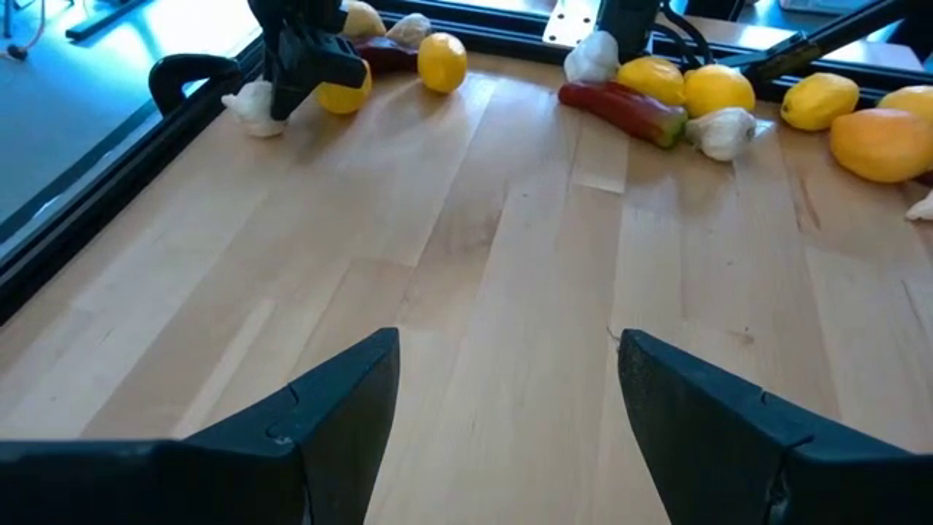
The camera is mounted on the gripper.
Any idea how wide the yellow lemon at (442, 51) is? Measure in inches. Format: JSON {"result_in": 1.9}
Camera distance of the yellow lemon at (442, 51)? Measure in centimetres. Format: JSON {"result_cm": 45.3}
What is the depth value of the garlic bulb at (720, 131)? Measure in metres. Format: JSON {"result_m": 0.405}
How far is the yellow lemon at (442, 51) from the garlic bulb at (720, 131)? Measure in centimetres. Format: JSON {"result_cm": 26.4}
